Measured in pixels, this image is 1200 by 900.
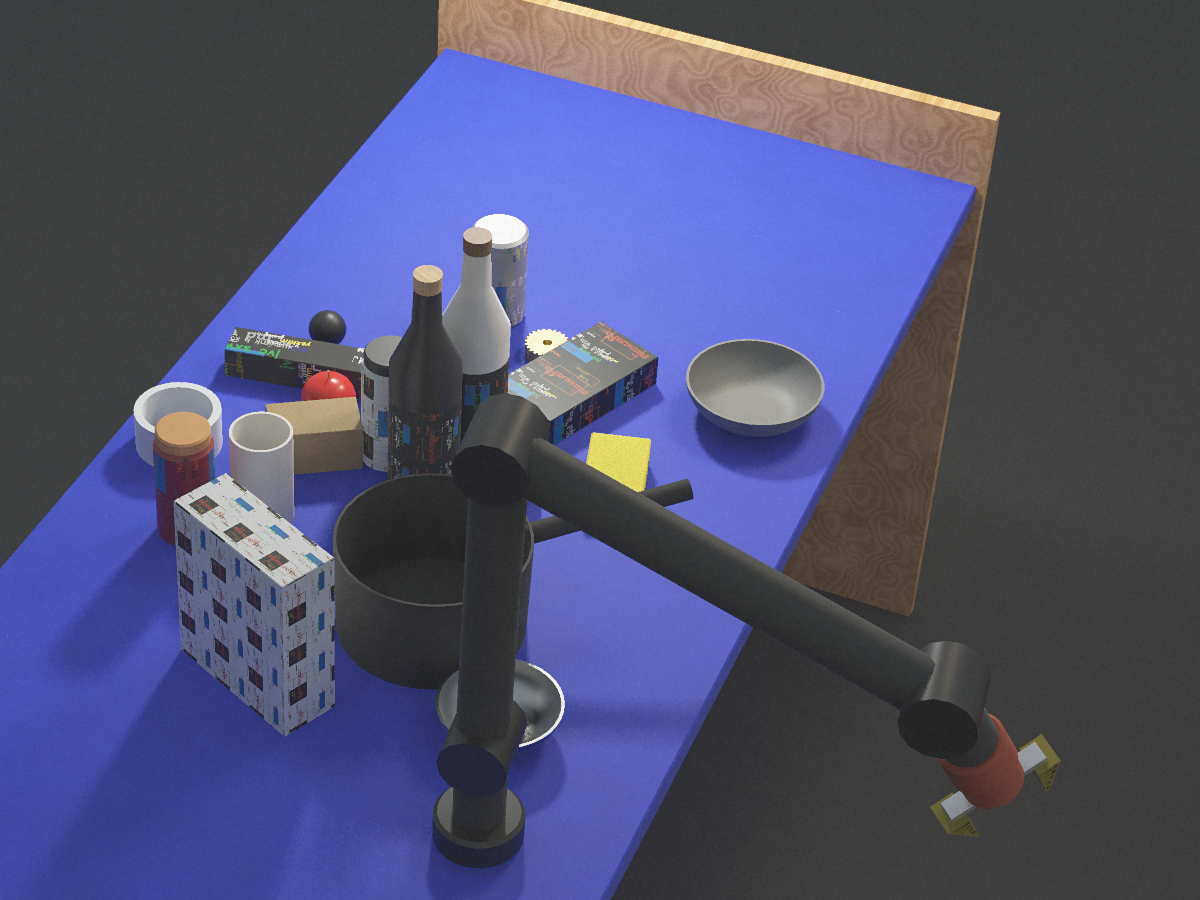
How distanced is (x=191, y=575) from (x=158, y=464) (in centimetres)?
18.3

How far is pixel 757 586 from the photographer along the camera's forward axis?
2.31 metres

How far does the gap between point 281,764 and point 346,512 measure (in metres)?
0.27

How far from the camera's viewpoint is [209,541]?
268.2 centimetres

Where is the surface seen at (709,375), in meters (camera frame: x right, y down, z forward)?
(0.124, -0.084, 3.190)

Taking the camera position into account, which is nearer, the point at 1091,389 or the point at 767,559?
the point at 767,559

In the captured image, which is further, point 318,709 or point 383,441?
point 383,441

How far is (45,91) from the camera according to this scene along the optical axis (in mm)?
4930

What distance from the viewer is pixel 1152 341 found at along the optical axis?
14.939 feet

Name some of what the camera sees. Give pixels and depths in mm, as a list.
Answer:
- box (289, 358): 3138 mm

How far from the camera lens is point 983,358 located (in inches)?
176.87

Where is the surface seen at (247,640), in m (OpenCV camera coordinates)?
(-0.339, 0.183, 2.712)

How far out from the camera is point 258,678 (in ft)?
8.95

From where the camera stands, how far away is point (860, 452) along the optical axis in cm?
387.2

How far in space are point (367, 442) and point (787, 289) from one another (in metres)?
0.60

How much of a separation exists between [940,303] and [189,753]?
1362 millimetres

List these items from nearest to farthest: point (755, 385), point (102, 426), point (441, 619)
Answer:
1. point (441, 619)
2. point (755, 385)
3. point (102, 426)

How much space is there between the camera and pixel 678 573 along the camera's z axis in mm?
2321
